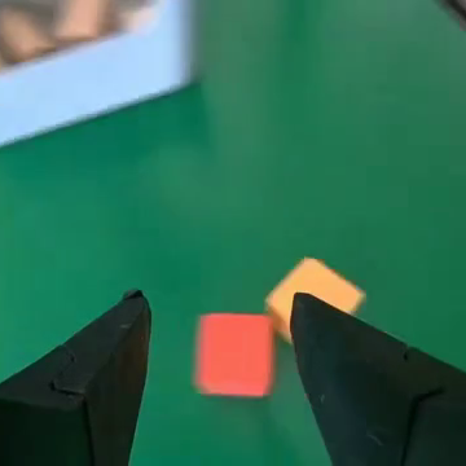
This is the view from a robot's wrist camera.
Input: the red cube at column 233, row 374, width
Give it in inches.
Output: The red cube at column 233, row 374: about 1.3 in.
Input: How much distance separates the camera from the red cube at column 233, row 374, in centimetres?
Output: Roughly 17.8 cm.
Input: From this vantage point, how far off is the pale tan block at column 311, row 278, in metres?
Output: I'd say 0.188 m.
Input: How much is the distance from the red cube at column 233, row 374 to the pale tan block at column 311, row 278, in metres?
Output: ~0.055 m
